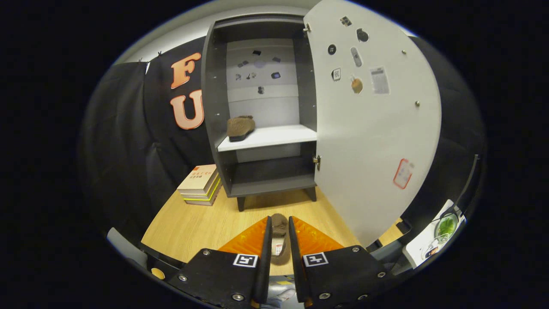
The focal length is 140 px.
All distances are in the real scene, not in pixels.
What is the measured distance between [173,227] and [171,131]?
753 millimetres

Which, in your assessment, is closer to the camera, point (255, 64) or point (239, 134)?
point (239, 134)

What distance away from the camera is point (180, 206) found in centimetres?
55.6

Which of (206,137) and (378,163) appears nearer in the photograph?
(378,163)

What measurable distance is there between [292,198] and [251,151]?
0.330 m

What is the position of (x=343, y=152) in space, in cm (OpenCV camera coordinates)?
(15.7, -2.2, 31.2)

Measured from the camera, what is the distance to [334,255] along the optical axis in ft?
0.209

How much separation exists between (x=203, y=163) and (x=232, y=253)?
99.8 centimetres

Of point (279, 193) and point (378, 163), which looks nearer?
point (378, 163)

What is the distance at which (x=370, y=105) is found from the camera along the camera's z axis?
0.626ft

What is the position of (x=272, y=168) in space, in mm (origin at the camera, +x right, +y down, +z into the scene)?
(-24, 43, 634)

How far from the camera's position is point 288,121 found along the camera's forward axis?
2.270ft

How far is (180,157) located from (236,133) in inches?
30.29

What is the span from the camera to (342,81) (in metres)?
0.241

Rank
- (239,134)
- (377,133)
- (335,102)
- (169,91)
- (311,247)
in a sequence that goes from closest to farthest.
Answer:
1. (311,247)
2. (377,133)
3. (335,102)
4. (239,134)
5. (169,91)

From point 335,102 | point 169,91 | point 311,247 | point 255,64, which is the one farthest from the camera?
point 169,91

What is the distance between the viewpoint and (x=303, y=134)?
0.469 meters

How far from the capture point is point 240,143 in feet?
1.390

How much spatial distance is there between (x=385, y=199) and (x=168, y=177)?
135.2 cm

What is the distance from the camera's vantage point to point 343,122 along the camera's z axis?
288mm

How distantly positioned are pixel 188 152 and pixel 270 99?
72.3cm

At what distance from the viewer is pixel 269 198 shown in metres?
0.610

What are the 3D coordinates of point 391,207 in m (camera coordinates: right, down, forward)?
(0.196, 0.095, 0.169)
